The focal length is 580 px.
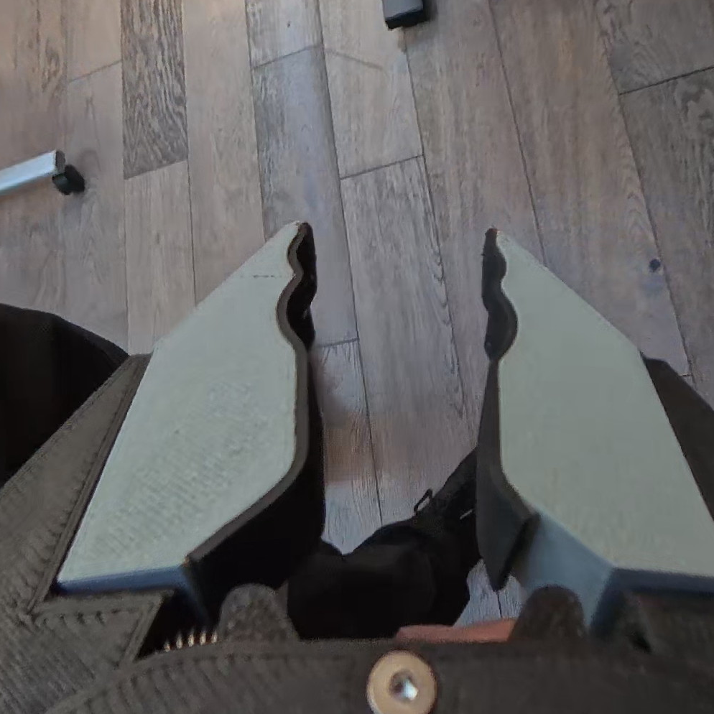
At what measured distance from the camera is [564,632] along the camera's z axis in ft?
0.193

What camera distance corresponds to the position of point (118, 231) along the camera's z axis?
4.105ft

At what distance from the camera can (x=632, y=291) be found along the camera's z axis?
0.833m

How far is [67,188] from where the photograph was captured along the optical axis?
50.25 inches

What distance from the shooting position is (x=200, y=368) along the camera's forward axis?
9.3cm

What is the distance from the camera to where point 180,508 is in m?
0.074

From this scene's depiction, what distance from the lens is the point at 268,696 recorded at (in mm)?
54

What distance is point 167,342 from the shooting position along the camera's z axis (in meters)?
0.098
